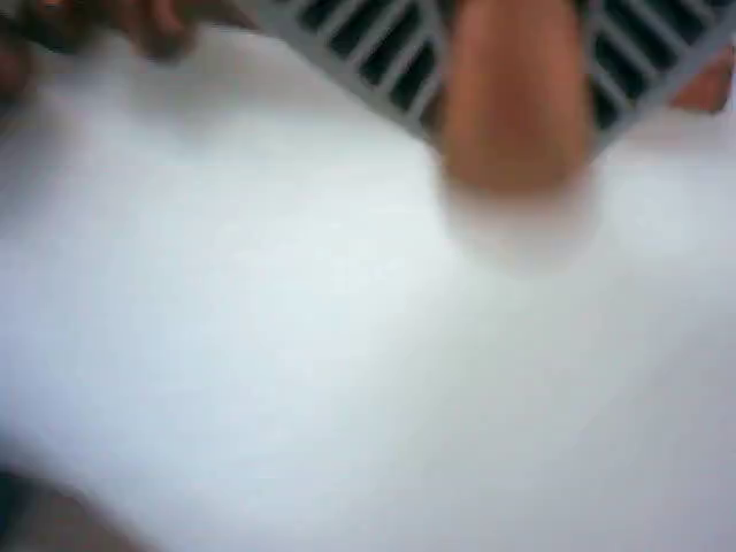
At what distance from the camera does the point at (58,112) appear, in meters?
Roughly 0.130 m.

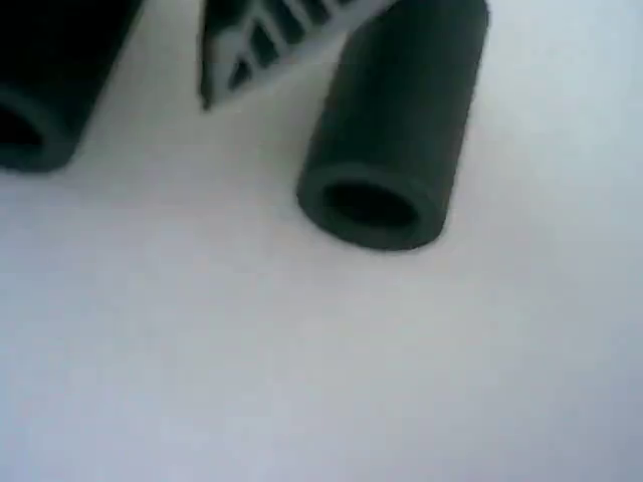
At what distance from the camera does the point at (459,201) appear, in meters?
Roughly 0.125 m.

